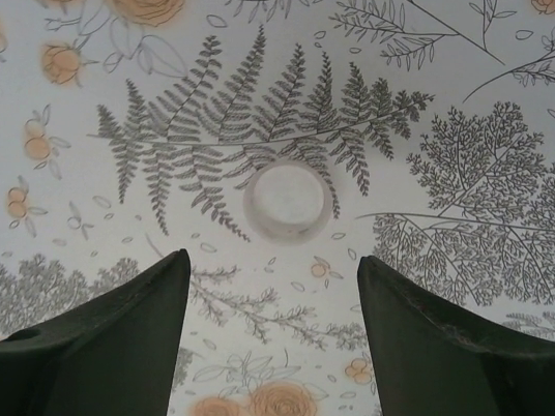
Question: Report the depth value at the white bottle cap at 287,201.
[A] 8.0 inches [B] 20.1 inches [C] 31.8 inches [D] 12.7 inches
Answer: A

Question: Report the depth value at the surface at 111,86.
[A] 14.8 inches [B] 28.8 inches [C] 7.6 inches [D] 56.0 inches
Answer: C

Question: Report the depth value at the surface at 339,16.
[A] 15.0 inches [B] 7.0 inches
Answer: B

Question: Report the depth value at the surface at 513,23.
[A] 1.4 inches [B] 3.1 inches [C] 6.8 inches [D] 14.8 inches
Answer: C

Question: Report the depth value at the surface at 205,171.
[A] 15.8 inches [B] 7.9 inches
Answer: B

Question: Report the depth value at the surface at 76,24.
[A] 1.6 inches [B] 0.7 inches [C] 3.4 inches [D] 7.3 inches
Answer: D

